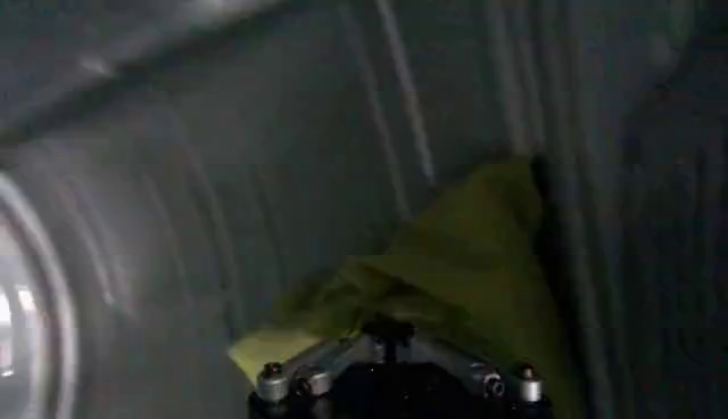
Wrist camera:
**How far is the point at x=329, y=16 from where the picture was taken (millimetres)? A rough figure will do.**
151 mm

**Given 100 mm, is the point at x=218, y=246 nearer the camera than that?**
No

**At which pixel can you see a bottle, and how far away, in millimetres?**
I can't answer that: there isn't a bottle in the photo.

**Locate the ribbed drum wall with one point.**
x=229, y=172

